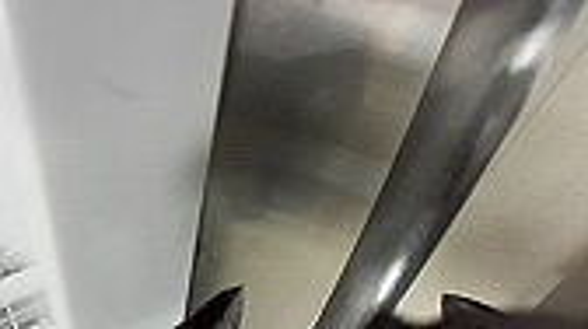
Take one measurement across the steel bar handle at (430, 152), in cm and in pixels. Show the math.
Physical size ≈ 3.5 cm
Edge pixels: (406, 138), (475, 179)
Size in pixels = sqrt((475 - 406)^2 + (179 - 138)^2) = 80 px
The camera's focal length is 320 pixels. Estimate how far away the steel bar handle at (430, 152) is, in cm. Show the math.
Depth = focal length * physical size / size in pixels = 320 * 3.5 / 80 = 14.0 cm
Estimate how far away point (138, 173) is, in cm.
9.4
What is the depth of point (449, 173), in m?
0.140
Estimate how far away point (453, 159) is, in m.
0.137
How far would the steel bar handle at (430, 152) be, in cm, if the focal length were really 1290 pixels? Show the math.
Depth = focal length * physical size / size in pixels = 1290 * 3.5 / 80 = 56.4 cm
